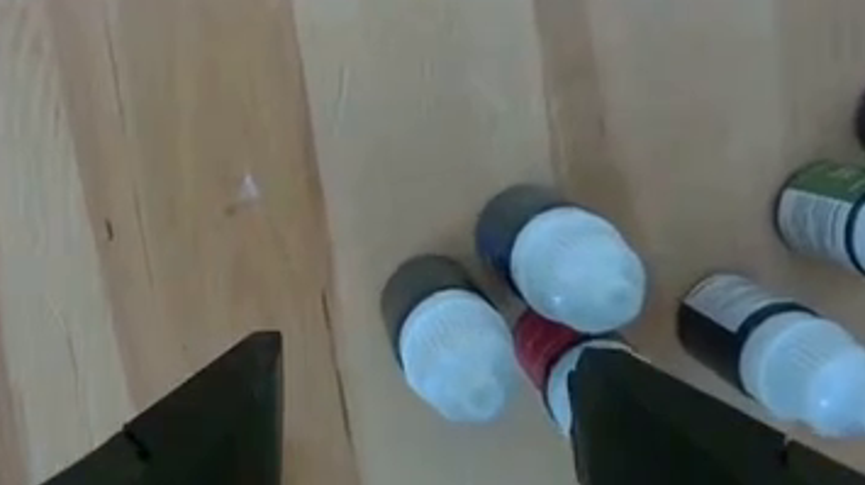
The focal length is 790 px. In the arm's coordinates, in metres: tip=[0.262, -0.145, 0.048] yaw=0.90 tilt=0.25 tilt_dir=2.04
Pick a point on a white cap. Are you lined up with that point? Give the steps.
White cap: pixel (578, 271)
Spot straight below the gripper: (428, 357)
Offset right in the image ≈ 0.021 m
Offset up in the image ≈ 0.013 m
Image right, in the arm's axes = (cos(yaw), sin(yaw)) = (cos(0.90), sin(0.90)) = (0.622, 0.783)
Image up, in the arm's axes = (-sin(yaw), cos(yaw)) = (-0.783, 0.622)
Move = offset right · image right + offset up · image up = 0.021 · (0.622, 0.783) + 0.013 · (-0.783, 0.622) = (0.003, 0.025) m
Goal = tip + move = (0.262, -0.145) + (0.003, 0.025) = (0.265, -0.120) m
Length of the move = √(0.003² + 0.025²) = 0.025 m
Lined up (within 0.02 m)? 0.025 ≥ 0.02, so no
